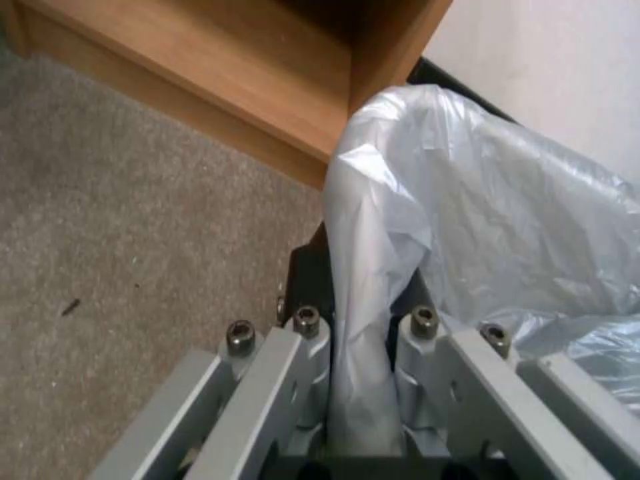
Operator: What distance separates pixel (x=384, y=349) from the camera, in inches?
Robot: About 4.1 in from the camera.
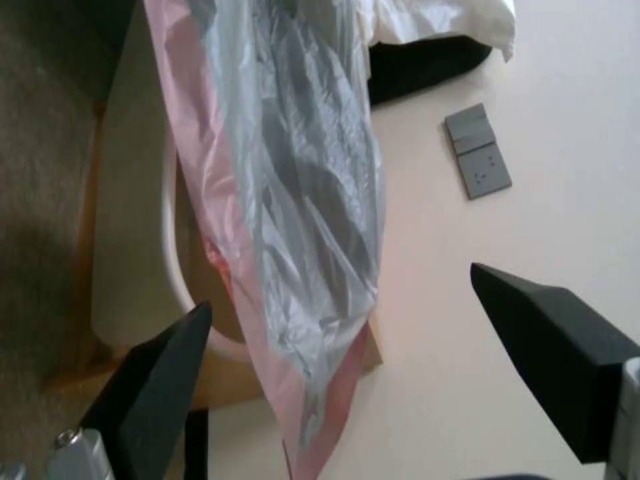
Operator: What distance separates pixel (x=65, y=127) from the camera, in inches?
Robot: About 22.3 in from the camera.
